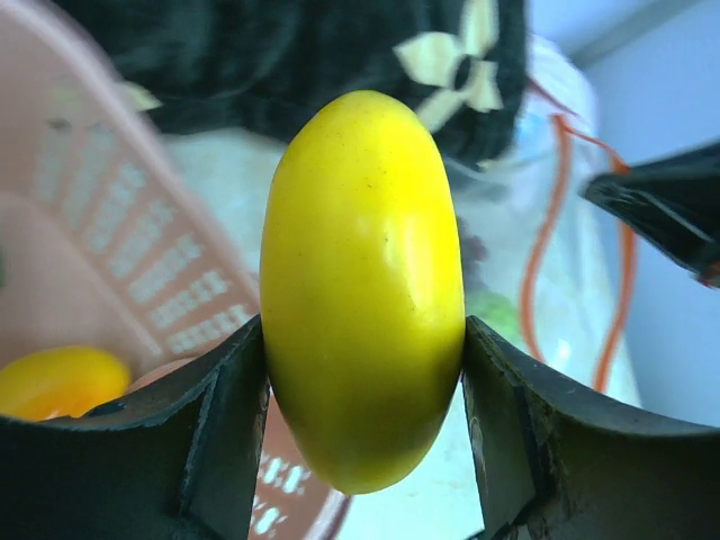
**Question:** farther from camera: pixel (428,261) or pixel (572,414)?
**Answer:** pixel (428,261)

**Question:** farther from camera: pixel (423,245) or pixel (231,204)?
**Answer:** pixel (231,204)

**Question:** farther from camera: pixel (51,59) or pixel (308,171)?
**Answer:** pixel (51,59)

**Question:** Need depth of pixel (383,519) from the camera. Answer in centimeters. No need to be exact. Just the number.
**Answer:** 41

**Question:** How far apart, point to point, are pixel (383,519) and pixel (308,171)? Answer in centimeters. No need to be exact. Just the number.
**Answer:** 40

